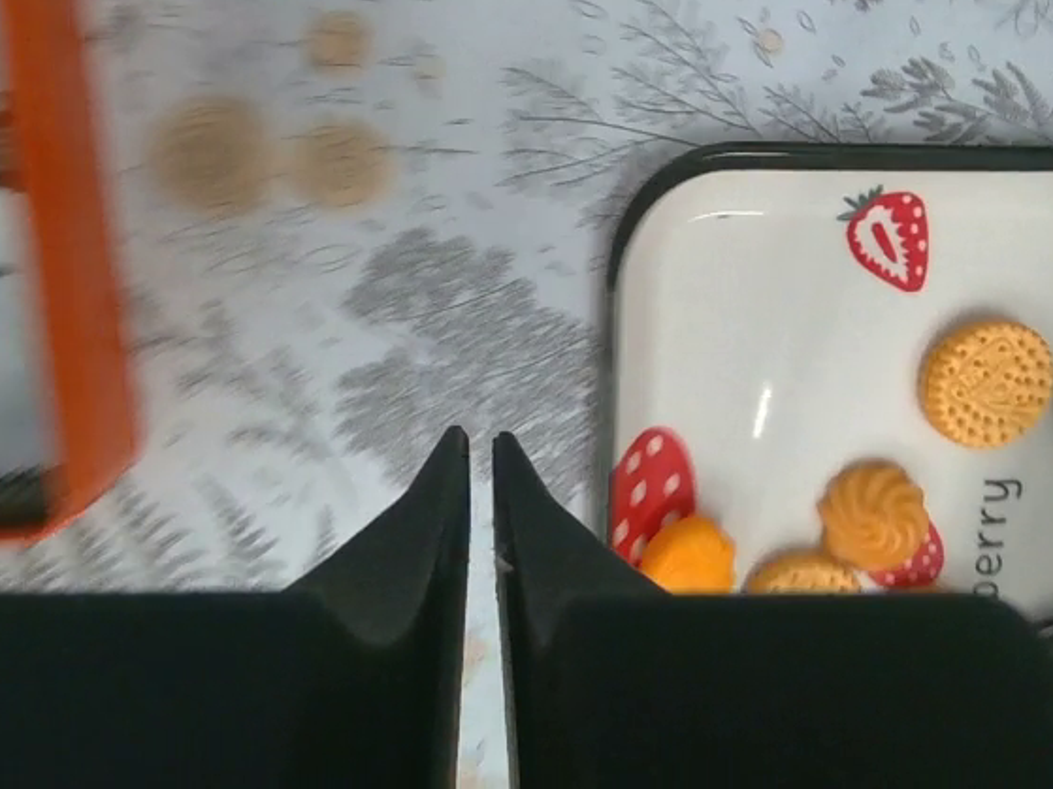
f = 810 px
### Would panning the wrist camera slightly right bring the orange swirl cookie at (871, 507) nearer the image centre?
yes

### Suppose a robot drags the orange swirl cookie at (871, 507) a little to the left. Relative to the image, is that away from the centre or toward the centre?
toward the centre

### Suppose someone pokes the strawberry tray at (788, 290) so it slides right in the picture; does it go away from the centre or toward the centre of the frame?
away from the centre

